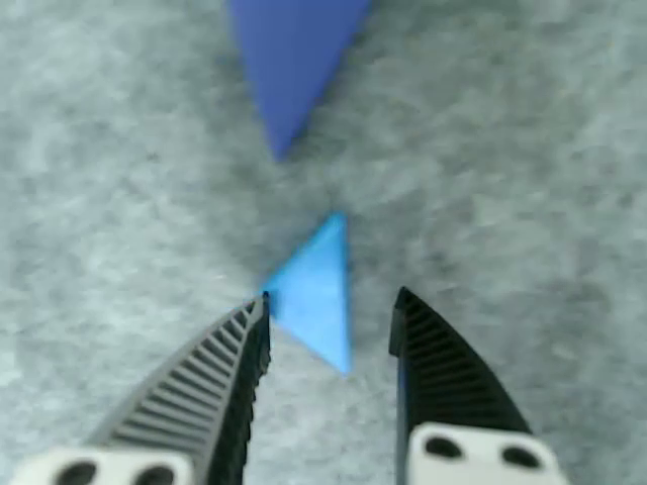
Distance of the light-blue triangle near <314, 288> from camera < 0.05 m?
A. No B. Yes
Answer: A
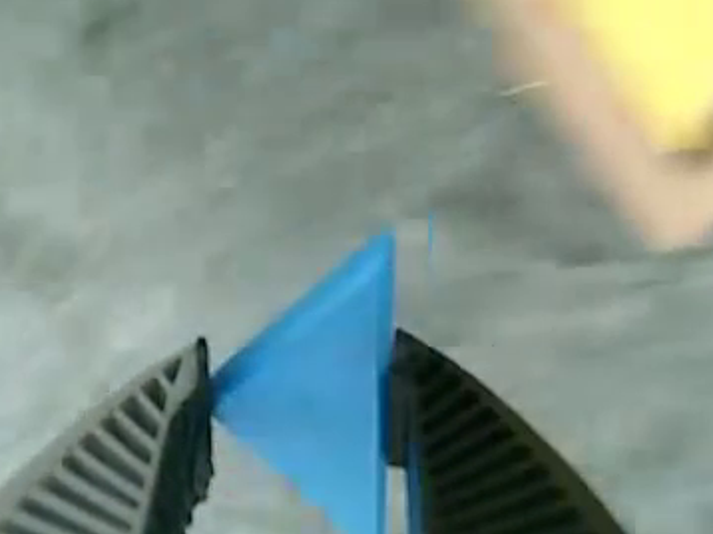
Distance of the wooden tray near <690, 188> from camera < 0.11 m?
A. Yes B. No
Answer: B
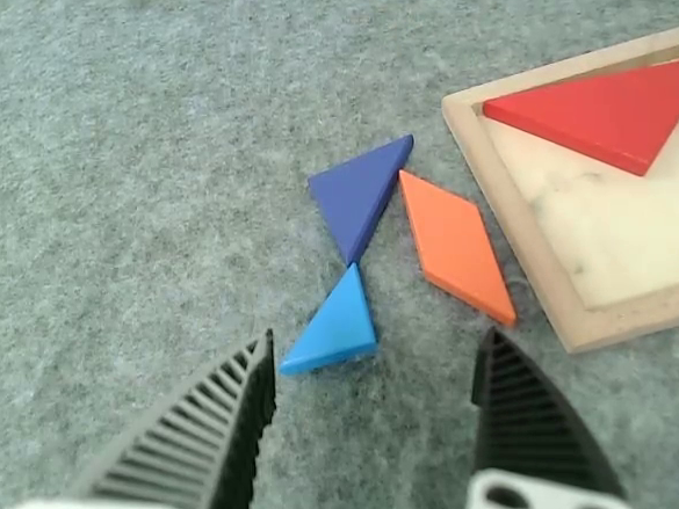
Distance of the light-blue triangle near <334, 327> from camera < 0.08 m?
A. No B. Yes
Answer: A
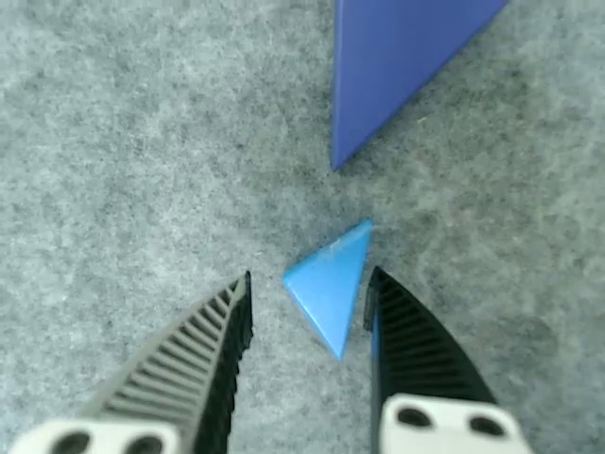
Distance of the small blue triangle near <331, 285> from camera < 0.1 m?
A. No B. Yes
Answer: A
